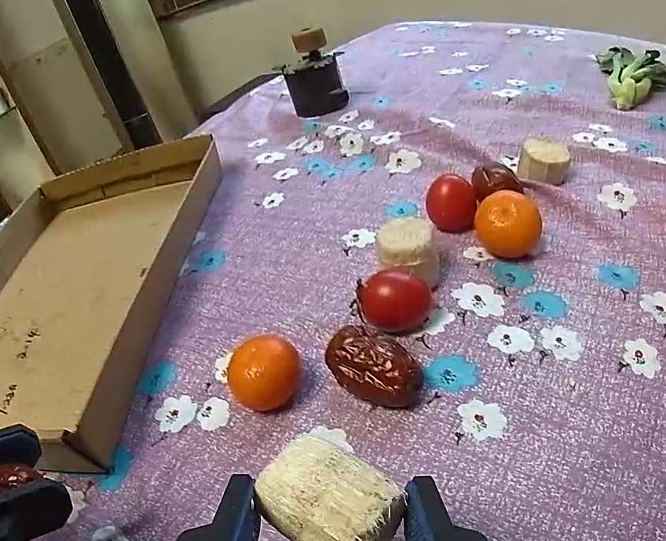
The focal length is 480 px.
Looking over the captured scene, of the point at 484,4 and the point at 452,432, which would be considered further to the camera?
the point at 484,4

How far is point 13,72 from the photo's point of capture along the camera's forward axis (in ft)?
5.503

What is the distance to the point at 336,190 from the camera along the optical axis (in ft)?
1.161

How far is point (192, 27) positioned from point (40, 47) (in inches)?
27.61

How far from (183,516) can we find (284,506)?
10.2 cm

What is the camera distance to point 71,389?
249mm

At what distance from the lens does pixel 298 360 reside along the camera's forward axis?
0.209 m

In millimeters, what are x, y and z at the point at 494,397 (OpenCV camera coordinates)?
(67, 51, 188)

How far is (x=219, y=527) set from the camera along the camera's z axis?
0.087 m

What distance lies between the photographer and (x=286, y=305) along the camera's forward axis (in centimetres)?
26.6

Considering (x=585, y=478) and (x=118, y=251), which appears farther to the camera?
(x=118, y=251)

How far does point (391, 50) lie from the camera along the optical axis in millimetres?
648

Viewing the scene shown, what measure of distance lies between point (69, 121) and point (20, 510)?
7.639ft

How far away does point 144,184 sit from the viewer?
1.428ft

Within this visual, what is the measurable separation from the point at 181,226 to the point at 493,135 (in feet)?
0.810

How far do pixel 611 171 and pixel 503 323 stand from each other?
16.5 cm

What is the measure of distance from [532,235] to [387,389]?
4.60 inches

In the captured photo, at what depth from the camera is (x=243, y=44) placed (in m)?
1.832

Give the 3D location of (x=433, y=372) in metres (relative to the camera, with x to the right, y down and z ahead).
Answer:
(0.044, 0.044, 0.205)

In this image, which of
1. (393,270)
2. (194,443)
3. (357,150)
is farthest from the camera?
(357,150)

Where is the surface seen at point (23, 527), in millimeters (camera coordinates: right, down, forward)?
(-97, 74, 111)

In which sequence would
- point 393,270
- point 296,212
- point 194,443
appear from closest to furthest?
point 194,443 < point 393,270 < point 296,212

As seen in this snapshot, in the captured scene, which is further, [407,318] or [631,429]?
[407,318]
